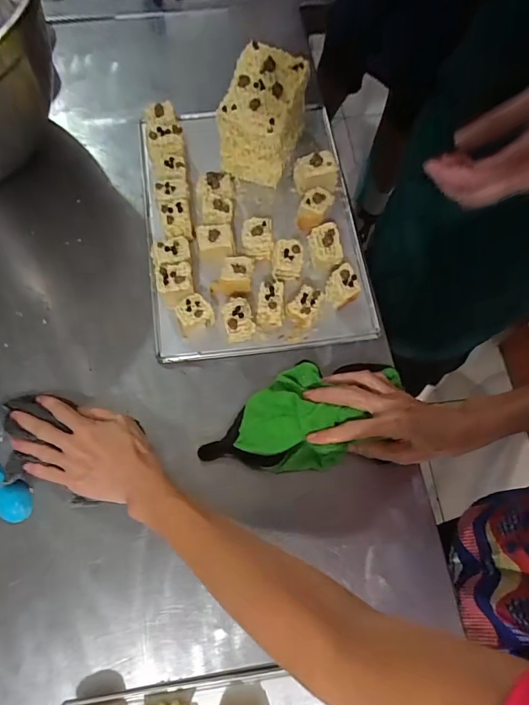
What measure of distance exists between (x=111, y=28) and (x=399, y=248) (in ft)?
1.829

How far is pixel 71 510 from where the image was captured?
35.4cm

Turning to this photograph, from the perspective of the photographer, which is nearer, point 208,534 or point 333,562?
point 208,534

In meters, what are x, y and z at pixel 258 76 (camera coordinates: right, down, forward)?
(-0.012, -0.297, 0.525)

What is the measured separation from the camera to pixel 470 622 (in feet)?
1.888

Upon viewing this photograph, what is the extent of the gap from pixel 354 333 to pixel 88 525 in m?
0.348

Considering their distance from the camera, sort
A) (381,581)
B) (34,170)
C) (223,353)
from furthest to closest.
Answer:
(34,170), (223,353), (381,581)

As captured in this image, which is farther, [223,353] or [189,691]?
[223,353]

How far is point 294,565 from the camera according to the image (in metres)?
0.251

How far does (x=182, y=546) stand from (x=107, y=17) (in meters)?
0.763

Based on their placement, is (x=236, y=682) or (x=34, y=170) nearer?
(x=236, y=682)

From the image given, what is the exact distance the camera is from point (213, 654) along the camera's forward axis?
1.014 feet

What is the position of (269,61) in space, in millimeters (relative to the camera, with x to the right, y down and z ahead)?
(0, -310, 524)

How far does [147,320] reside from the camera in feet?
1.552

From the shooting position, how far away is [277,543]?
0.361m

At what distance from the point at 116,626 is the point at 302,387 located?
29.0cm

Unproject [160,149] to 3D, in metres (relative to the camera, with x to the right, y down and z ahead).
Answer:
(-0.130, -0.233, 0.535)

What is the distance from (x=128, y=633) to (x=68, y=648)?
5.3 cm

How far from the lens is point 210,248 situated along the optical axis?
483 millimetres

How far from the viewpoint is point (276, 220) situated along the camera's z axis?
0.541 m

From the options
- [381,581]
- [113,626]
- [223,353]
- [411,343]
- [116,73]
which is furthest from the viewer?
[411,343]

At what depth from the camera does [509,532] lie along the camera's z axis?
1.663 ft

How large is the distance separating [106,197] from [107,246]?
0.070 metres
